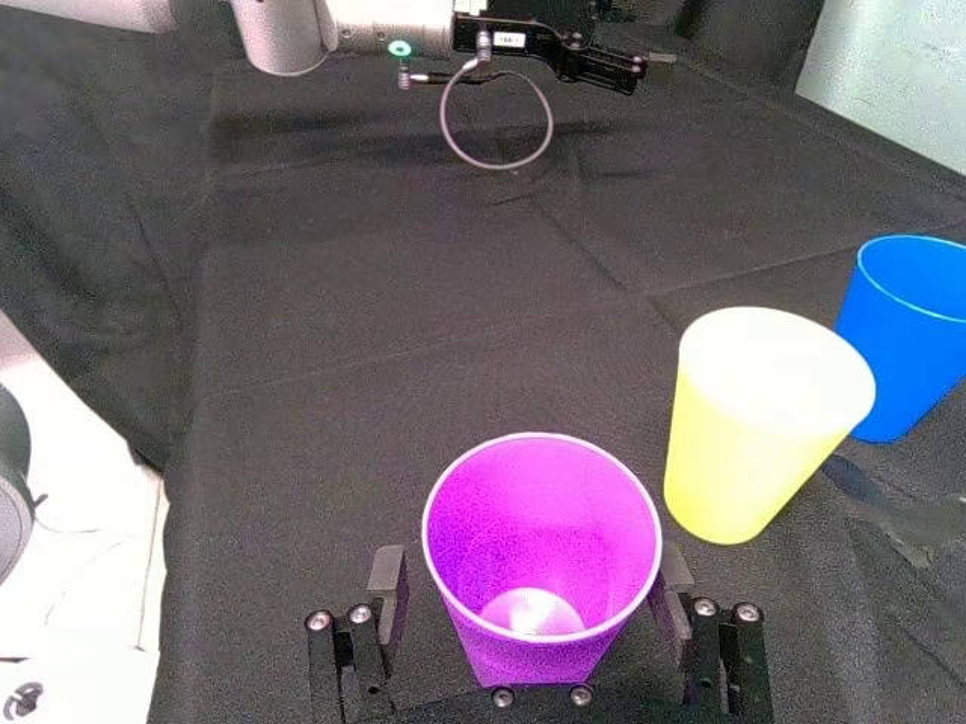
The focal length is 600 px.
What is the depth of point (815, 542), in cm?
24.5
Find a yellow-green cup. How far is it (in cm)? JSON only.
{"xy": [761, 438], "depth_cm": 18.6}
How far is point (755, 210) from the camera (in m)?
0.449
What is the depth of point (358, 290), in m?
0.375
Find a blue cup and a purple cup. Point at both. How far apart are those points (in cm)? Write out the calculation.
Blue cup: at (912, 332), depth: about 23.3 cm
Purple cup: at (542, 552), depth: about 19.4 cm
Offset in the image plane: about 16.7 cm
Depth offset = 23.3 - 19.4 = 3.9 cm
Distance = sqrt(offset in the image plane^2 + depth offset^2) = sqrt(16.7^2 + 3.9^2) = 17.1 cm
